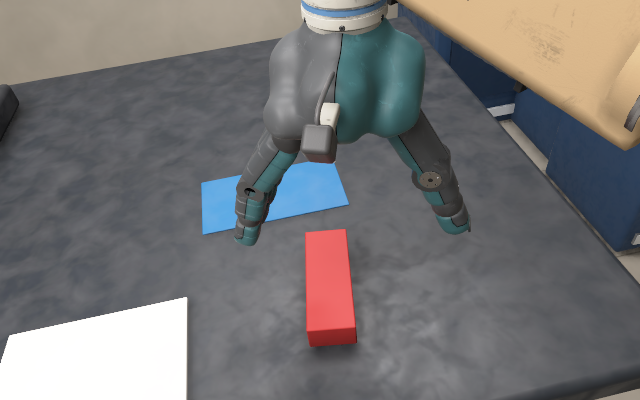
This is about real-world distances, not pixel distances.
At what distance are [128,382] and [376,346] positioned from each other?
278 millimetres

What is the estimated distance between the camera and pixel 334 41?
1.038 ft

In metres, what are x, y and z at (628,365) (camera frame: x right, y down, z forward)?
(0.323, 0.173, 0.502)

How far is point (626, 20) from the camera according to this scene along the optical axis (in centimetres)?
16.1

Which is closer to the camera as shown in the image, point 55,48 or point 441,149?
point 441,149

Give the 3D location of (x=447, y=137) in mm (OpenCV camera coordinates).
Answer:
(217, -106, 815)

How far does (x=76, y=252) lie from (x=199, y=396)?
315 millimetres

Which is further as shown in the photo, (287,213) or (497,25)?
(287,213)

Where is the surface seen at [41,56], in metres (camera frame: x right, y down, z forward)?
(-1.518, -0.782, 2.615)

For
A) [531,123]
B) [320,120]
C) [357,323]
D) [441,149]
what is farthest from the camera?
[531,123]

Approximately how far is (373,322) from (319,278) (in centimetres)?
8.2

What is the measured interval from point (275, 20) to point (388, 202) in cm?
229.8

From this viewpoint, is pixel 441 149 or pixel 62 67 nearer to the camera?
pixel 441 149

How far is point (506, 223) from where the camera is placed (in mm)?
661

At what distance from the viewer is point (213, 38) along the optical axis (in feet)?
8.974

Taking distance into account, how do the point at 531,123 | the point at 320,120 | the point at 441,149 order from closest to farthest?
the point at 320,120
the point at 441,149
the point at 531,123

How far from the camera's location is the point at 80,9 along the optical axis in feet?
8.198

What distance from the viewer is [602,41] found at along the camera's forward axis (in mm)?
171

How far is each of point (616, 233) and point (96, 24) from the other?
8.610 ft

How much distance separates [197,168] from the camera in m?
0.816

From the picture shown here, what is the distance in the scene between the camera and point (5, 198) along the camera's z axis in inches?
31.64

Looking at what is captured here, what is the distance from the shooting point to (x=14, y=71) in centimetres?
263.9

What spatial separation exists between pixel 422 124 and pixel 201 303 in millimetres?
381
